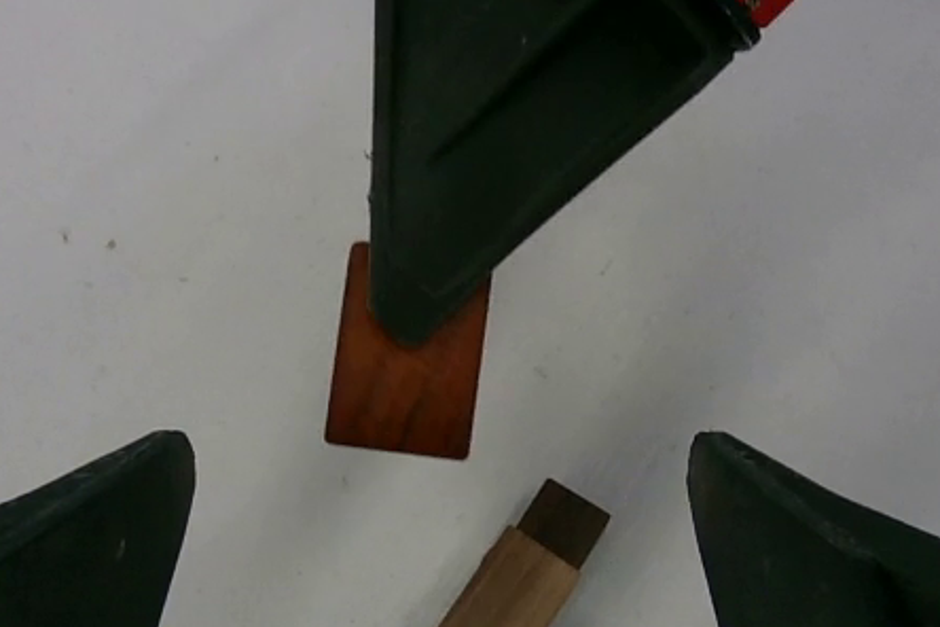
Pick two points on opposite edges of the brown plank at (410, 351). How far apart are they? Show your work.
True size ≈ 3.2 cm
Opposite edges: (339, 342), (480, 361)
Size in pixels = sqrt((480 - 339)^2 + (361 - 342)^2) = 142 px
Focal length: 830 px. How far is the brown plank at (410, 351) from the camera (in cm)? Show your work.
Distance = focal length * true size / size in pixels = 830 * 3.2 / 142 = 18.7 cm
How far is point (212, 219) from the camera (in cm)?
44.7
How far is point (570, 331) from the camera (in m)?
0.406
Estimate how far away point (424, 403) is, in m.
0.186
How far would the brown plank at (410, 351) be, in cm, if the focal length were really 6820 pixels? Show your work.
Distance = focal length * true size / size in pixels = 6820 * 3.2 / 142 = 153.7 cm
